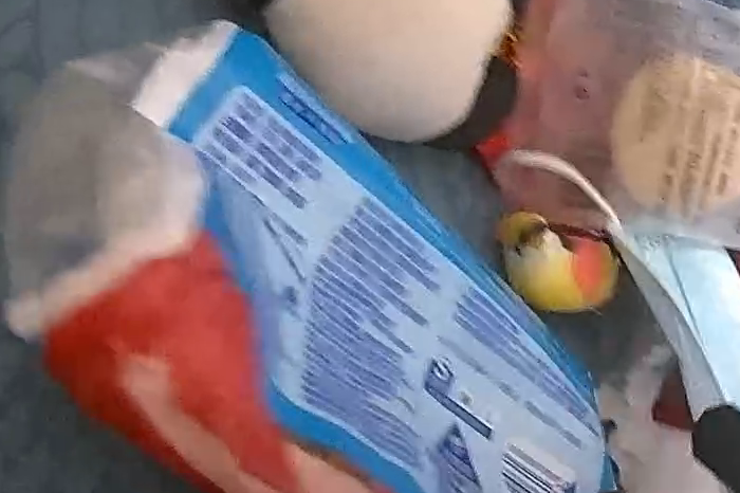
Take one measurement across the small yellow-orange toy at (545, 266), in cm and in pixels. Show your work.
Physical size ≈ 3.8 cm
Endpoints: (500, 251), (616, 290)
Apparent size = √((616 − 500)² + (290 − 251)²) = 122 px
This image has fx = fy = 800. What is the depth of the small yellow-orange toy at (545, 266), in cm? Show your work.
Distance = focal length × physical size / apparent size = 800 × 3.8 / 122 = 24.9 cm
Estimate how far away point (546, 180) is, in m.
0.239
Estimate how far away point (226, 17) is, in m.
0.192
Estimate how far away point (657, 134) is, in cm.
23.2
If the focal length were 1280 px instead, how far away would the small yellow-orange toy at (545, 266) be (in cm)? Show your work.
Distance = focal length × physical size / apparent size = 1280 × 3.8 / 122 = 39.9 cm
